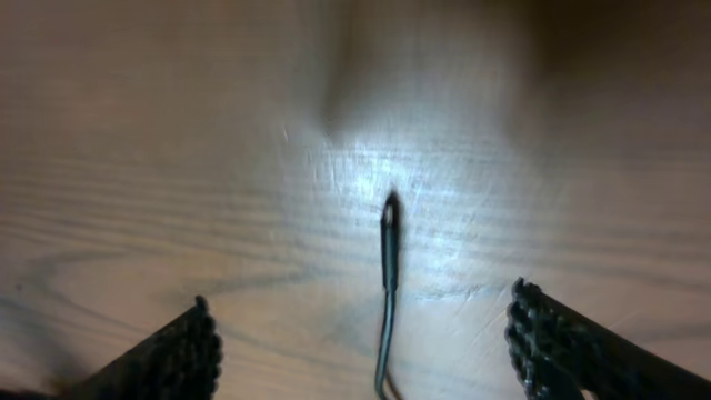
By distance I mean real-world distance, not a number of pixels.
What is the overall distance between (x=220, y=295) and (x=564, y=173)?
0.578 feet

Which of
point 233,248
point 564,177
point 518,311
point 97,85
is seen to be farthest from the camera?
point 233,248

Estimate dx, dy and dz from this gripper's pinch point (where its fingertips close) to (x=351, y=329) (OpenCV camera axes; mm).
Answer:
(0, 34, 95)

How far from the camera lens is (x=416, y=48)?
11.4cm

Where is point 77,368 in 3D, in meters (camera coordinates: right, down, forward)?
(-0.225, 0.139, 0.292)

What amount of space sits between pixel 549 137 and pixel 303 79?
3.36 inches

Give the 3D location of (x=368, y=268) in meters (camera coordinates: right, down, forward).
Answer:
(0.007, 0.032, 0.165)

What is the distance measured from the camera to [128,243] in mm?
195

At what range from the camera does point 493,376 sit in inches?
7.25

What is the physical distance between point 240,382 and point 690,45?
11.02 inches

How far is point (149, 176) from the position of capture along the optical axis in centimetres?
16.6

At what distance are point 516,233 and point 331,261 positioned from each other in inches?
3.16

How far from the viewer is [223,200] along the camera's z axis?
16.3 centimetres

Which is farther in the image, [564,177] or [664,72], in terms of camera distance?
[564,177]

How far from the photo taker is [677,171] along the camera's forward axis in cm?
11.5

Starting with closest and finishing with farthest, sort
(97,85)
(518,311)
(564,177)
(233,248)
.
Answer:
1. (518,311)
2. (564,177)
3. (97,85)
4. (233,248)

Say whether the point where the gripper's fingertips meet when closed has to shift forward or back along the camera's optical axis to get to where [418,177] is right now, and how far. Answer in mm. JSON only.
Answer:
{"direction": "forward", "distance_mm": 42}

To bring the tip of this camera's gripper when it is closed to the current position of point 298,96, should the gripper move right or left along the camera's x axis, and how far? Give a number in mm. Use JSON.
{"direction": "left", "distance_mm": 19}

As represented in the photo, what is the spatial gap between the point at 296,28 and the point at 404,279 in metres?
0.11

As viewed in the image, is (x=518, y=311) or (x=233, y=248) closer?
(x=518, y=311)

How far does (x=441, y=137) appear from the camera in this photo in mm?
127

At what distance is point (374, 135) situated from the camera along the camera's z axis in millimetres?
132

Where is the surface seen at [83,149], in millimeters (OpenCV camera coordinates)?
(-125, -23, 167)

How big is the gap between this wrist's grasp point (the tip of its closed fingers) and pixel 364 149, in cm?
6.7

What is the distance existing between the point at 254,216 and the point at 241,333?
0.09 m

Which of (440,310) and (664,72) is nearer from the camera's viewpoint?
(664,72)

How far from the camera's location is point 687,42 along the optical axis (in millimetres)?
98
